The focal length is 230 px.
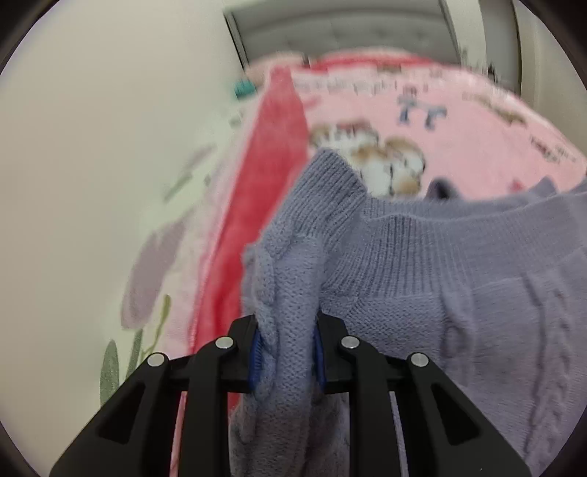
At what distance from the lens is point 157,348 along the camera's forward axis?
20.6cm

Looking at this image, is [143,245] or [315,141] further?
[143,245]

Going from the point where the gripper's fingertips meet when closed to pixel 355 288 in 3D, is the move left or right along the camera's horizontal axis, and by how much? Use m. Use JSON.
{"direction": "right", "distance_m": 0.041}

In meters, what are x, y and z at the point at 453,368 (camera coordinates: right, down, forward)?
(0.102, 0.077, 0.100)

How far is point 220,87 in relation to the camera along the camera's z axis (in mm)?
852

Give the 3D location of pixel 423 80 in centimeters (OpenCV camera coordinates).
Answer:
(49.1, -61.9, 55.7)

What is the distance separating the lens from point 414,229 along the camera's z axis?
0.478 ft

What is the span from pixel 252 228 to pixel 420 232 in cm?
18.4

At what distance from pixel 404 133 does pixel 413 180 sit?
0.14m

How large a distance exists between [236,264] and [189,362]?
174mm

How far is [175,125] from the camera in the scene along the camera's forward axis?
1.844 ft

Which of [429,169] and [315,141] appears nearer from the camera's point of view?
[429,169]

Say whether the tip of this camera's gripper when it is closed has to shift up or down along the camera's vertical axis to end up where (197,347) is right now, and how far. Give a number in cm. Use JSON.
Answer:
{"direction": "down", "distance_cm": 6.0}

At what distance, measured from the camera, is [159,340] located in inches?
8.32

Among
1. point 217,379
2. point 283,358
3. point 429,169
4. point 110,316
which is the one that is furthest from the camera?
point 110,316

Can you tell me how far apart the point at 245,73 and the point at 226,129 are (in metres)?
0.66

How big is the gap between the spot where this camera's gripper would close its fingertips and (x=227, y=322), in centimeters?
9.9

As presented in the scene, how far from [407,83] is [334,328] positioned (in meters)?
0.85

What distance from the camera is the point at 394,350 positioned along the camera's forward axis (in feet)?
0.39

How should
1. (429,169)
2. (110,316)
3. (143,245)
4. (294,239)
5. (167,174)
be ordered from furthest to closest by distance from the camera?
(167,174) > (143,245) > (110,316) > (429,169) > (294,239)

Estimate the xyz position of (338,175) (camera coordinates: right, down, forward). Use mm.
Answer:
(27, -41, 125)

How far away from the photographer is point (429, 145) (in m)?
0.29

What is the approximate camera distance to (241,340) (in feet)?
0.26

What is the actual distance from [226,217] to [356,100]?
462mm

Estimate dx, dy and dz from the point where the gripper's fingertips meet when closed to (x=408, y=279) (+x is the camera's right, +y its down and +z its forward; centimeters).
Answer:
(7.7, -1.4, 0.2)

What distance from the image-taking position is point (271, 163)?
35.5 centimetres
